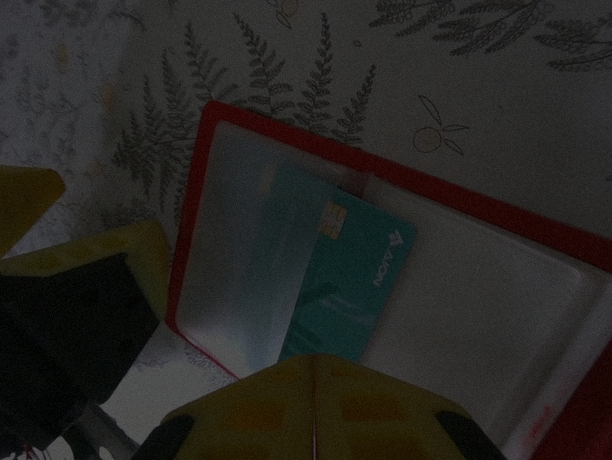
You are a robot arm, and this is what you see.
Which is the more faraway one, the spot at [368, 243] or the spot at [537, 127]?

the spot at [368, 243]

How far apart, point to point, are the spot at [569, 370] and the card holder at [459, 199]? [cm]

5.4 cm

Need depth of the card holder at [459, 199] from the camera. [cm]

10.8 cm

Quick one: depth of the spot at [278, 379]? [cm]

7.6 cm

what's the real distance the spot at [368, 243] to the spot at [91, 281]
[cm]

9.2 cm

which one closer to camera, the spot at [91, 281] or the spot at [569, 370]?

the spot at [569, 370]

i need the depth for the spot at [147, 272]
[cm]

14.1 cm

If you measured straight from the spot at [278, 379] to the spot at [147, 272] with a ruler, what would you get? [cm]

8.6 cm

